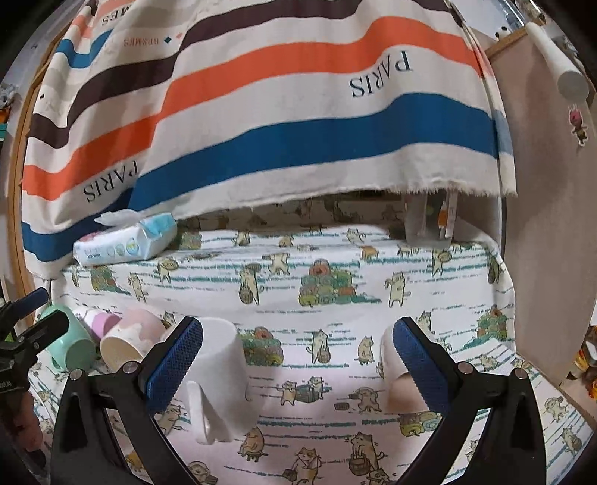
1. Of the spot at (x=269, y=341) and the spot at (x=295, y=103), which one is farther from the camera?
the spot at (x=269, y=341)
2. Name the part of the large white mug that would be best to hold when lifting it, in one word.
Handle
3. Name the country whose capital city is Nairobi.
Nairobi is the capital of Kenya.
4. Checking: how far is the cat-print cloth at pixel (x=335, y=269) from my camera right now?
28.7cm
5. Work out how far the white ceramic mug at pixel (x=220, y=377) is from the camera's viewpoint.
15.7cm
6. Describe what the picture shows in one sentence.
Several cups and a soft package of what look like wipes sit on a patterned cloth beneath a striped cloth printed with the word Paris, with dark gripper jaws in the foreground.
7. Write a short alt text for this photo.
Black gripper jaws with blue pads reach toward cups on a cat-patterned cloth, with a striped cloth hanging behind.
